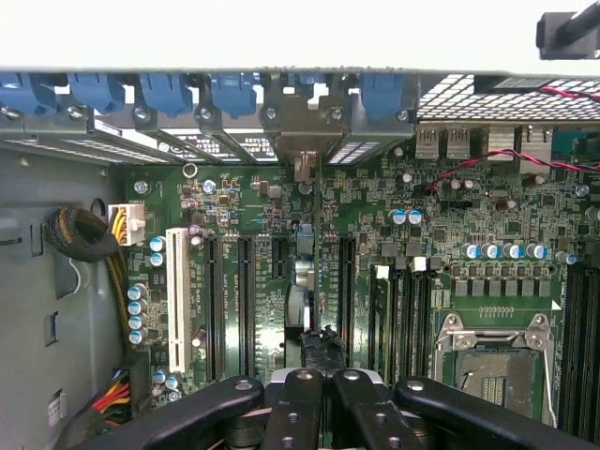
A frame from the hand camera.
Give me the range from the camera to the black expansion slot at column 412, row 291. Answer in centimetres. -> 22.8
